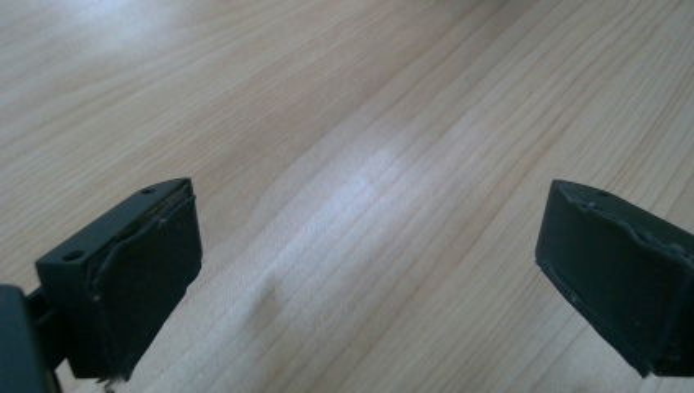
### How much more remote from the camera is point (513,25) than point (36,213) (cm)?
4.1 cm

### Estimate depth: point (640,195). Use cm.
14.1 cm

### I'd like the distance from the camera to point (501,85). Use cm.
16.5 cm

### Where along the depth axis is point (308,241), counting from the camera (cm)?
13.6 cm

### How far does point (501,85) sit from point (640,195) (cm)?
7.3 cm

### Depth to point (0,162), please. Use cm.
15.1 cm

### distance point (36,213) and point (513,25)
Use cm.
23.4 cm

### What's the range from the camera to point (349,35) (cm)?
18.0 cm

